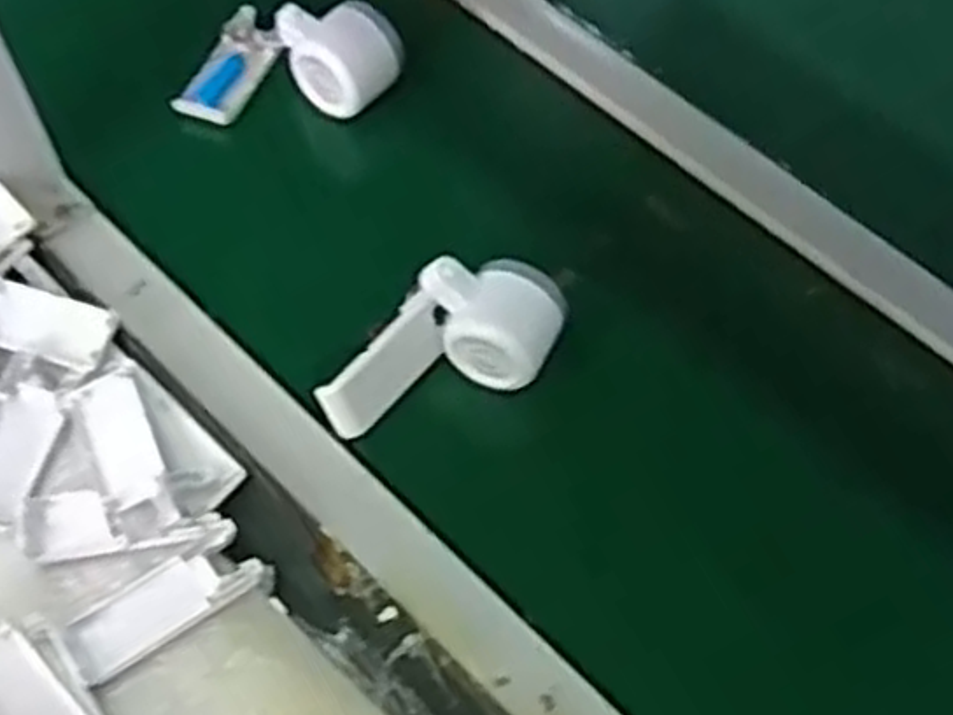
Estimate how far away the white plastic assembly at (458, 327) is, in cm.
66.7
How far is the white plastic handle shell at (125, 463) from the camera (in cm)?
63.6
